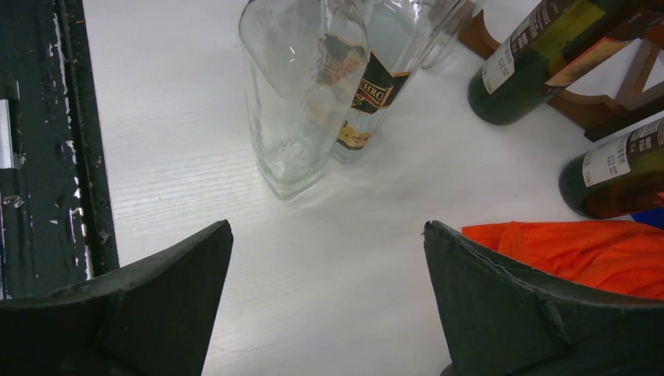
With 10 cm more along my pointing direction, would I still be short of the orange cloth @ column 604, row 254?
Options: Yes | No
No
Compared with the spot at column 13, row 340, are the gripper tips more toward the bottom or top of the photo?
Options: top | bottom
top
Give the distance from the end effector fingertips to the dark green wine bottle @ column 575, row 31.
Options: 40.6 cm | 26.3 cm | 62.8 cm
26.3 cm
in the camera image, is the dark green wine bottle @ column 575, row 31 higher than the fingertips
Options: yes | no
yes
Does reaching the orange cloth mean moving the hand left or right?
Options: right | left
right
